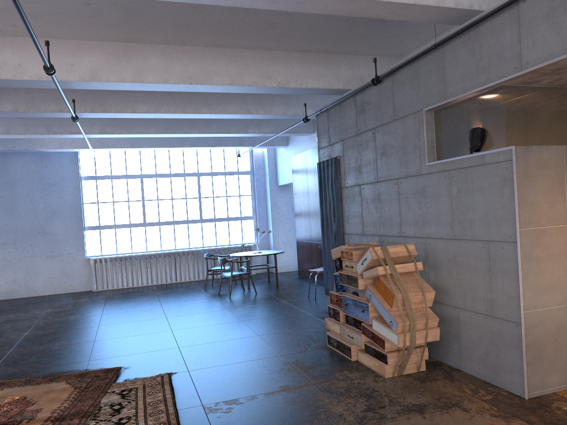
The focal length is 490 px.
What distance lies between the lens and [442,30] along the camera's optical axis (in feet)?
21.2

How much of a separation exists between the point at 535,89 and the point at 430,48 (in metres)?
1.10

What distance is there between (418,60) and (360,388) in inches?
136

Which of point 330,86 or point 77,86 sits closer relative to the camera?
point 77,86

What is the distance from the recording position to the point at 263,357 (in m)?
5.86

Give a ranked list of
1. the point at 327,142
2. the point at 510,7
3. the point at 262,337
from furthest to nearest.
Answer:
the point at 327,142, the point at 262,337, the point at 510,7

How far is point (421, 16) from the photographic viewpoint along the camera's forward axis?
460cm

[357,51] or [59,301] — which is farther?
[59,301]

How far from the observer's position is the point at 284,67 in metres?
6.87

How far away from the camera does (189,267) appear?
13463mm

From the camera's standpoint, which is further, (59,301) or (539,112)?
(59,301)

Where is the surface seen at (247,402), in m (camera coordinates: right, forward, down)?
(-0.52, 4.48, 1.63)

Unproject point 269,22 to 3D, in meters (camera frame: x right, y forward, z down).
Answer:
(-0.42, 5.80, -2.38)

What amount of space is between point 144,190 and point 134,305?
4310 millimetres

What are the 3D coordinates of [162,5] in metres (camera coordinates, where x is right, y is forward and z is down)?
(-1.50, 5.17, -2.30)

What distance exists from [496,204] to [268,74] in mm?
3804

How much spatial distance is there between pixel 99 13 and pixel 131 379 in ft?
13.0

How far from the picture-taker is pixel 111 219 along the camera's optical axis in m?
13.1

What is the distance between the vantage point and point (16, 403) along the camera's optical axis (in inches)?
186

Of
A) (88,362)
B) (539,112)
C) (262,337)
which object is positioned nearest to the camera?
(539,112)

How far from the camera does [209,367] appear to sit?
560cm

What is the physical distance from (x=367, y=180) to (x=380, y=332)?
235cm

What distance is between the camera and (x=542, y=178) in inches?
166
